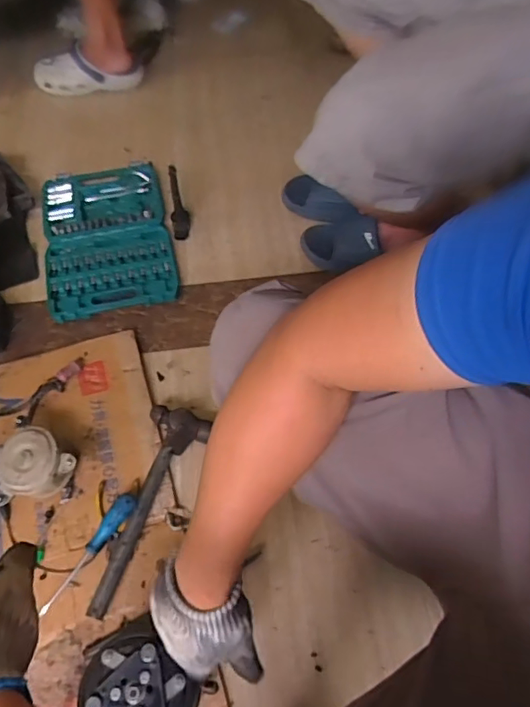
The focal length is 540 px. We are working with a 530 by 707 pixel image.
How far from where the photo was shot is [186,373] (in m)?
0.99

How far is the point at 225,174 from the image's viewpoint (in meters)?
1.29

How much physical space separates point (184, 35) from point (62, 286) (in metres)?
1.09

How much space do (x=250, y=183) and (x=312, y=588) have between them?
2.963 ft

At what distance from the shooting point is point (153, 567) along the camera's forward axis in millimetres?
803

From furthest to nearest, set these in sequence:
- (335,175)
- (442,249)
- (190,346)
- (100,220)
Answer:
(100,220) > (190,346) > (335,175) > (442,249)

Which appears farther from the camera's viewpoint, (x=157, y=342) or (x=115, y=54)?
(x=115, y=54)

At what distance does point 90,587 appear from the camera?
0.79 meters

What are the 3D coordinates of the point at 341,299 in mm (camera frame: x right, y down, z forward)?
(55, -39, 387)

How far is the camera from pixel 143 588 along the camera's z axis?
2.591 feet

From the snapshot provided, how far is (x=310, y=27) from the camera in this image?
162.7cm

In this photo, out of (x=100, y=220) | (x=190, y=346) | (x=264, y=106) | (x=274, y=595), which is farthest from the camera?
(x=264, y=106)

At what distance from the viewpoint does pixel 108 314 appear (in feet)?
3.48

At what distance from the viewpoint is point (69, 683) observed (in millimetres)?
727

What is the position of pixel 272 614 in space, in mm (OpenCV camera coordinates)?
(11, 380, 781)

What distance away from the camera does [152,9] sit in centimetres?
165.7

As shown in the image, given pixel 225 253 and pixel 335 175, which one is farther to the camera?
pixel 225 253

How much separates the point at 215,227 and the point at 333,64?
804mm

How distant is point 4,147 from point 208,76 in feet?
2.08

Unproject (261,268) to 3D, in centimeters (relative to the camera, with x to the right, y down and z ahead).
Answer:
(-0.7, -18.4, 116.1)

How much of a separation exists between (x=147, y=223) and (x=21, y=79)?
0.83 meters

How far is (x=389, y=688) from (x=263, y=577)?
0.42 meters

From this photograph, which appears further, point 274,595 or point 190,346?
point 190,346
